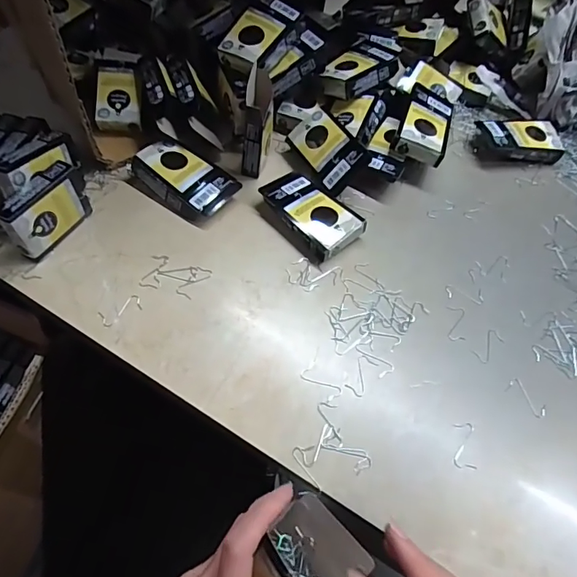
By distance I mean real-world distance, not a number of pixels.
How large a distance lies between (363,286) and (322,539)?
216mm

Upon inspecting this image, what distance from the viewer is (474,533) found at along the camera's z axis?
317 millimetres

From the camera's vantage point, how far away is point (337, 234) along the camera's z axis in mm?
420

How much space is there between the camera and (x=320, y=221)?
0.425m

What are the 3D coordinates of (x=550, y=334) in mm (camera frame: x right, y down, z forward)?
(239, 42, 413)

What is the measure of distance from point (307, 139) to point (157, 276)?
214 millimetres

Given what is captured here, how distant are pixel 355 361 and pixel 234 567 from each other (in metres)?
0.183

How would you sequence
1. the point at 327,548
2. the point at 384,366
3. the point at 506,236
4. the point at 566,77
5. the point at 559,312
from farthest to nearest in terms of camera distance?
the point at 566,77 → the point at 506,236 → the point at 559,312 → the point at 384,366 → the point at 327,548

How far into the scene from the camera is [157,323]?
1.249ft

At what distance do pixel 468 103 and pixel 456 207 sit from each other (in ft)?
0.598

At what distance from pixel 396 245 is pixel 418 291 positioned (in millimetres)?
56

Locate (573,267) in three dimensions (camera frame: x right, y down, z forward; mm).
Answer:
(289, -22, 459)

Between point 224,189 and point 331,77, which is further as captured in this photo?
point 331,77

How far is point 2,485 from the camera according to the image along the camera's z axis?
402 millimetres

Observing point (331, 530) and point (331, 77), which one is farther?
point (331, 77)

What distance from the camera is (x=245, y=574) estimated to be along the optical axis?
24.7cm

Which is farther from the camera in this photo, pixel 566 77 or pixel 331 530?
pixel 566 77

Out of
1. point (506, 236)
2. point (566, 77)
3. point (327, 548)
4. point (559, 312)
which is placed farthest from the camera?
point (566, 77)

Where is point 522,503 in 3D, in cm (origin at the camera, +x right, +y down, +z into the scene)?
(17.2, 15.9, 33.3)

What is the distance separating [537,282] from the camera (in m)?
0.444

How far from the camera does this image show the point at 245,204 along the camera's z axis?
17.98 inches

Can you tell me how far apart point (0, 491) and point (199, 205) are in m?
0.315

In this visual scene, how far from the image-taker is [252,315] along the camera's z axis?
0.395m
